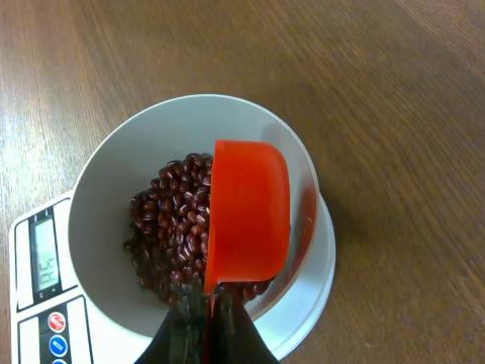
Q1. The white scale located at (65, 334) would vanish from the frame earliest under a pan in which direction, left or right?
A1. right

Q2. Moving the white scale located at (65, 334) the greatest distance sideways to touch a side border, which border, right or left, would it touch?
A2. right

